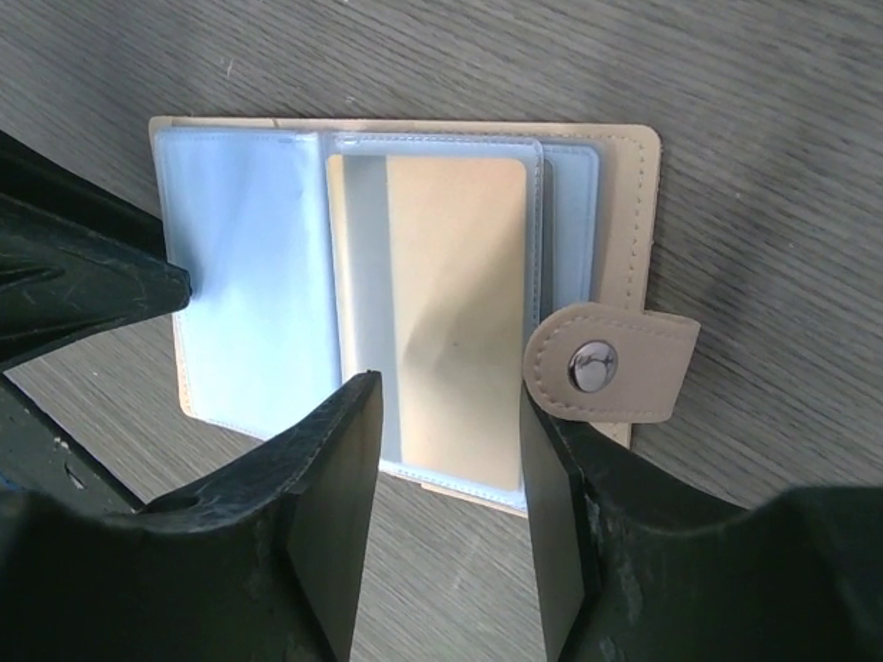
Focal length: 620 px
<question>From the camera's view, the space between the tan card at 447,262 and the snap lies on which side of the snap, right or left?
[A] left
[B] right</question>
<answer>A</answer>
<question>Is a rightward move in the image the correct choice for getting from the snap to the tan card at 447,262?
[A] yes
[B] no</question>
<answer>B</answer>
<question>Trimming the picture strip by strip from its bottom, does the tan card at 447,262 survive longer than the snap?
[A] no
[B] yes</question>
<answer>B</answer>
